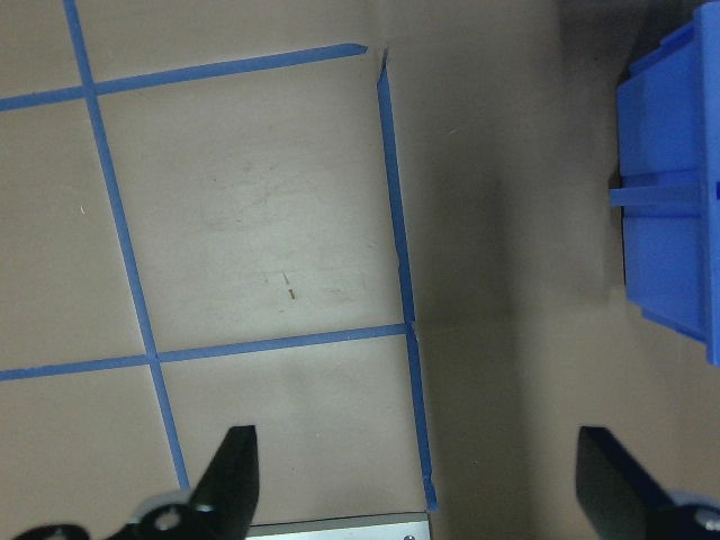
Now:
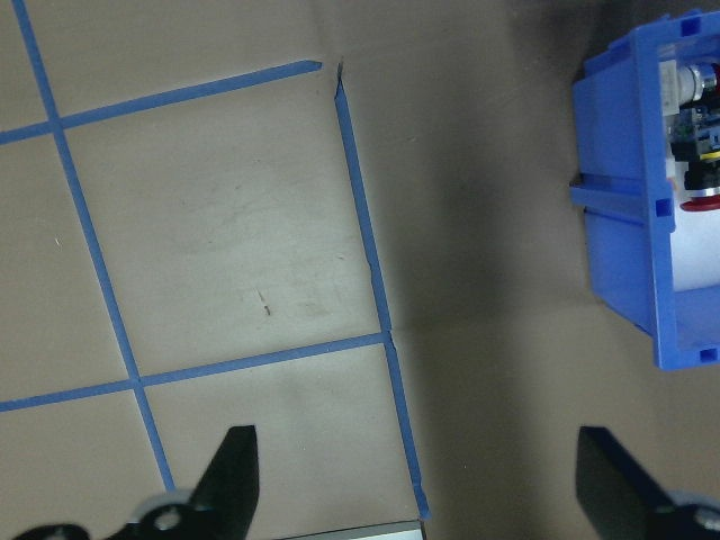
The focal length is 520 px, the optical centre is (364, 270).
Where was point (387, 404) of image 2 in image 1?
[404, 395]
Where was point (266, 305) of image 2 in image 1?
[290, 288]
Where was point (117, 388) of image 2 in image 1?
[133, 363]
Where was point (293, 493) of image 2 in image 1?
[302, 478]
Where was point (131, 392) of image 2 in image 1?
[146, 367]
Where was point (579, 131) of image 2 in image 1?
[620, 134]
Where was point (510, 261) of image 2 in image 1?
[539, 260]
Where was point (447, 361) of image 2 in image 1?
[467, 356]
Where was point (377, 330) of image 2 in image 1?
[400, 320]
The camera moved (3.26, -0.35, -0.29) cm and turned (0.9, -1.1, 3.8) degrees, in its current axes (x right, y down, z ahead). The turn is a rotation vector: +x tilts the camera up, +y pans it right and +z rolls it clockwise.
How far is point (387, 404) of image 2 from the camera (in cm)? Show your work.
Same point in image 1: (404, 395)
Lens distortion: small
Corrected for the turn = (404, 395) rotated by (-0.9, 1.1, -3.8) degrees = (423, 401)
Shift in x = 423 - 387 = 36 px
Pixels from centre = 423 - 364 = 59 px
Depth = (focal length * move right - pixels from centre * move ahead) / shift = (520 * 3.26 - 59 * (-0.29)) / 36 = (1695.2 - (-17.11)) / 36 = 1712.31 / 36 = 47.6 cm
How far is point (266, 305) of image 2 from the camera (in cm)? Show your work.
Same point in image 1: (290, 288)
Lens distortion: small
Corrected for the turn = (290, 288) rotated by (-0.9, 1.1, -3.8) degrees = (302, 301)
Shift in x = 302 - 266 = 36 px
Pixels from centre = 302 - 364 = -62 px
Depth = (focal length * move right - pixels from centre * move ahead) / shift = (520 * 3.26 - (-62) * (-0.29)) / 36 = (1695.2 - 17.98) / 36 = 1677.22 / 36 = 46.6 cm
